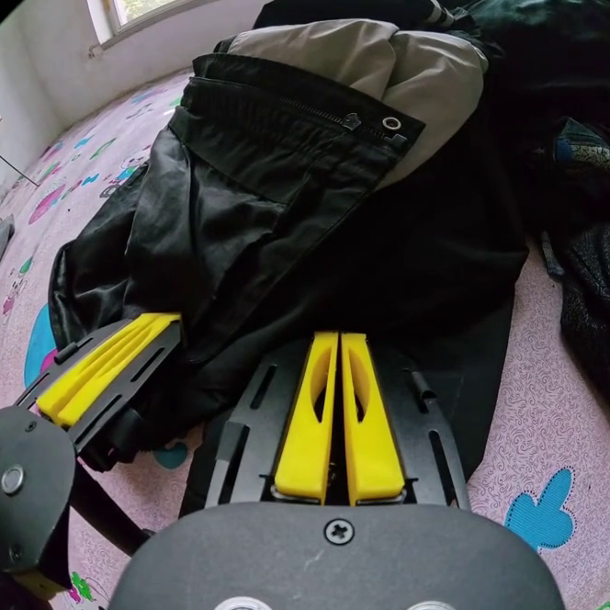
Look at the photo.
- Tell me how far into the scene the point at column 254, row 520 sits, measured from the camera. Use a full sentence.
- From where the picture was taken, the point at column 254, row 520 is about 41 mm away.
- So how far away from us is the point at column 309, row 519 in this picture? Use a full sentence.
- Looking through the camera, the point at column 309, row 519 is about 41 mm away.
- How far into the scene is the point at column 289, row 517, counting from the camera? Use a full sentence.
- The camera sees the point at column 289, row 517 at a depth of 41 mm.
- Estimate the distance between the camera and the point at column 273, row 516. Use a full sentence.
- The depth at the point at column 273, row 516 is 42 mm.
